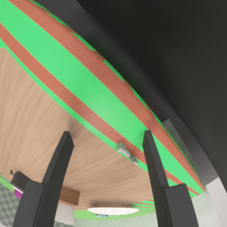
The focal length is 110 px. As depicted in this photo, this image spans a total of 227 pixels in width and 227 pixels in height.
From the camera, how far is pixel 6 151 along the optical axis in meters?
0.15

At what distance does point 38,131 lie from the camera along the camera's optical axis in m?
0.12

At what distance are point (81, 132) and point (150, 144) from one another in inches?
2.75

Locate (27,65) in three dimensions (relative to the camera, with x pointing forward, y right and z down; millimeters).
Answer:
(77, -82, -45)

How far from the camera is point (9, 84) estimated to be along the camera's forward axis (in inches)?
3.33

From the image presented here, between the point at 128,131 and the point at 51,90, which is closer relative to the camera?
the point at 51,90

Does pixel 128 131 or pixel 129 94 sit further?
pixel 128 131

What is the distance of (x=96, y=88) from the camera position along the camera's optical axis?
90 mm

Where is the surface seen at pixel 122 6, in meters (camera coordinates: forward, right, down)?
(0.153, 0.016, -0.218)

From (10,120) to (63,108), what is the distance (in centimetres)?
9.7

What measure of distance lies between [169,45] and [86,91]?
167 mm

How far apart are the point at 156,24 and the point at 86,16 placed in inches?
26.99

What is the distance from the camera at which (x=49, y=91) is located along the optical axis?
0.09 metres

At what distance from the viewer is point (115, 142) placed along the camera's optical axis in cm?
12.1

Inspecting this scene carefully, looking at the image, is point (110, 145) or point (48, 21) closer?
point (48, 21)

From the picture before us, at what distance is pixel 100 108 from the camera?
3.94 inches

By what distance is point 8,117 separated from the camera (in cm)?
10.7
